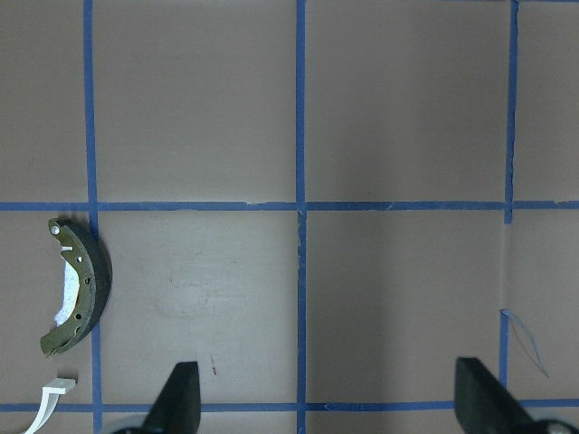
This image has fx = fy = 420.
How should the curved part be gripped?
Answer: Across its narrow width, near the middle.
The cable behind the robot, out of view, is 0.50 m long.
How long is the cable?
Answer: The cable is 0.50 m long.
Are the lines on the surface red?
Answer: No, the lines on the surface are blue.
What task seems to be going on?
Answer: The gripper seems to be getting ready to pick up a part from a surface marked with a grid.
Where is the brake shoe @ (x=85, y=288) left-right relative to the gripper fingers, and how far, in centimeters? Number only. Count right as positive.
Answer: -24.6
